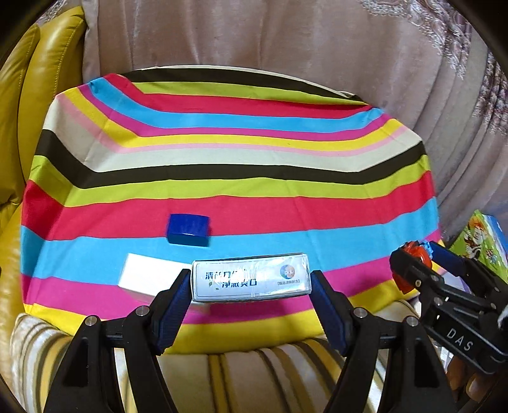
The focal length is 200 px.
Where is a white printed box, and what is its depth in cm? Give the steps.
Location: (250, 278)
Edge pixels: (249, 257), (252, 301)
Apparent size = √((252 − 249)² + (301 − 257)²) = 44 px
Actual size ≈ 2.5 cm
Distance from the camera = focal length × actual size / apparent size = 200 × 2.5 / 44 = 11.4 cm
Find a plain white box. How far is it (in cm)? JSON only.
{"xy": [149, 278], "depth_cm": 14.9}
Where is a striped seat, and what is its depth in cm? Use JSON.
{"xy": [254, 374], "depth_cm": 11.0}
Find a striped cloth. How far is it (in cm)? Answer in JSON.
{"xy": [235, 152], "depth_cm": 36.9}
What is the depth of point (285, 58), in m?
0.427
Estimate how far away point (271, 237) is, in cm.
25.0
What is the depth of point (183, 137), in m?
0.388
